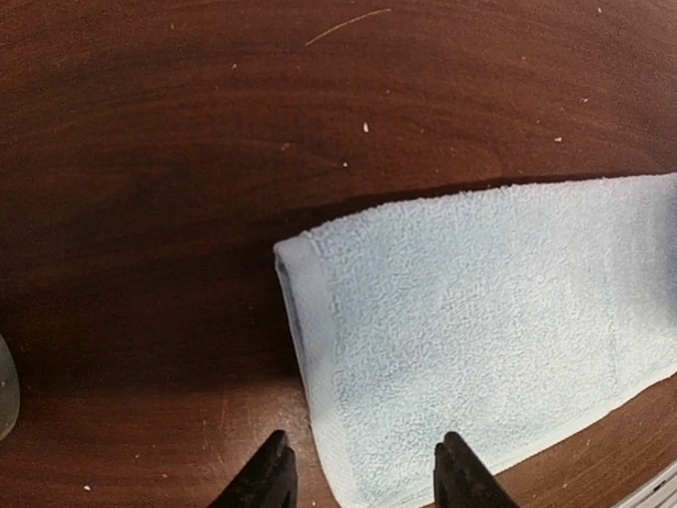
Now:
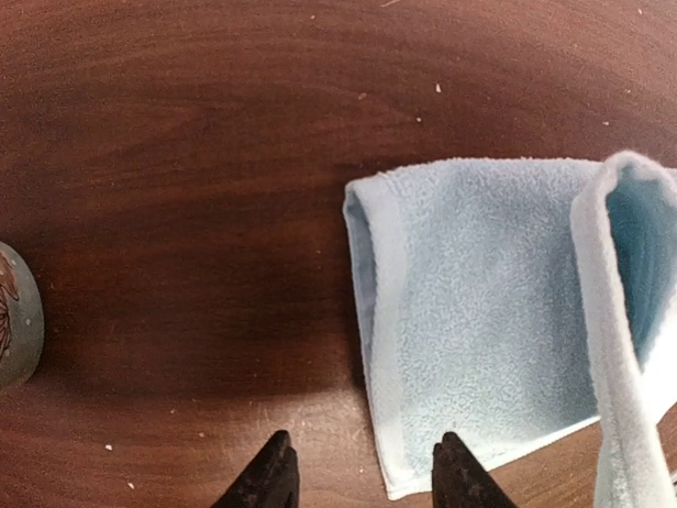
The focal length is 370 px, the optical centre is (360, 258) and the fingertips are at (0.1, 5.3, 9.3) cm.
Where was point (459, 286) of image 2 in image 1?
[397, 332]
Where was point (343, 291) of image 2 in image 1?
[280, 344]
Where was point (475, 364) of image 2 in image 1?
[421, 403]
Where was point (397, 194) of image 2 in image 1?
[320, 254]
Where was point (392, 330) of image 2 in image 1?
[328, 383]
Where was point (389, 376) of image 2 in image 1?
[330, 424]
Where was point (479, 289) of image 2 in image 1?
[420, 332]
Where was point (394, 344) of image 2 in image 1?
[331, 395]
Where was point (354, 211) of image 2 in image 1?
[280, 270]
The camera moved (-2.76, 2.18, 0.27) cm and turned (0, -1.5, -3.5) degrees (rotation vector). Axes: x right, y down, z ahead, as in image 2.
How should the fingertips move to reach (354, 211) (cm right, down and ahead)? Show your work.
In image 1: (280, 270)
Lens distortion: small
Without the rotation = (280, 270) rotated by (0, 1.5, 3.5) degrees = (290, 265)
Parallax in x = 290 - 354 = -64 px
Pixels from centre = 290 - 360 = -70 px
Depth = (focal length × move right - pixels from centre × move ahead) / parallax = (370 × (-2.76) - (-70) × 0.27) / (-64) = (-1021.2 - (-18.9)) / (-64) = -1002.3 / (-64) = 15.7 cm
Right of the camera = (x - centre x) × depth / focal length = (354 - 360) × 15.7 / 370 = -0.3 cm
Down from the camera = (y - centre y) × depth / focal length = (211 - 258) × 15.7 / 370 = -2.0 cm
From the fingertips = (right, down, depth) - fingertips = (-0.3, -2.0, 15.7) - (0.1, 5.3, 9.3) = (-0.4, -7.3, 6.4) cm
Would closing now pinch that exact spot? no
